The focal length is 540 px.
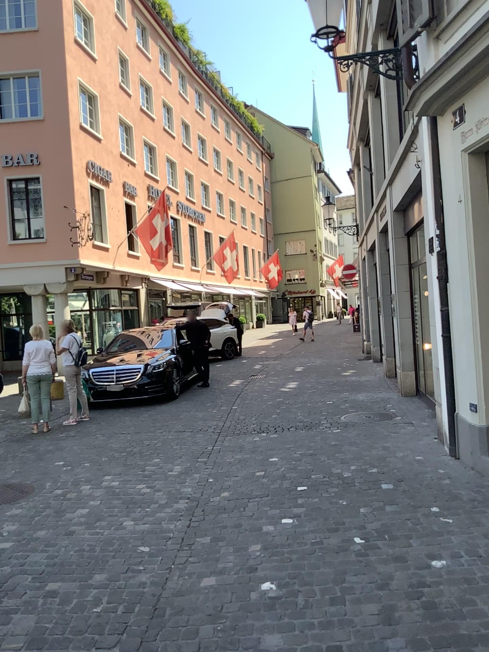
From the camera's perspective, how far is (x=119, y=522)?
419 cm

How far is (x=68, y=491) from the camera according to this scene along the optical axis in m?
4.94

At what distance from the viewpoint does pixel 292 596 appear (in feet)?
9.65

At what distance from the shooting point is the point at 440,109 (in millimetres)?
4844

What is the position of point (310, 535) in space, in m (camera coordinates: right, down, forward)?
(0.44, 1.43, 3.68)

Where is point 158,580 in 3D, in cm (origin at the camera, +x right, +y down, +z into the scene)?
(-52, 153, 324)

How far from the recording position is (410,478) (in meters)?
4.63

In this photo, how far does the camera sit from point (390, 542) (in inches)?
136

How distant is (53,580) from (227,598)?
1.11 m

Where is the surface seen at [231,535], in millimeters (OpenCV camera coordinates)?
(-96, 1478, 3801)

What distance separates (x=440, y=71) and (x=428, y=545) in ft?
12.0

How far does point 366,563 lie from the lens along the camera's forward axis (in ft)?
10.5

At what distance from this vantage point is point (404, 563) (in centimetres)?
317

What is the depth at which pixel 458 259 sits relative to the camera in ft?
15.3
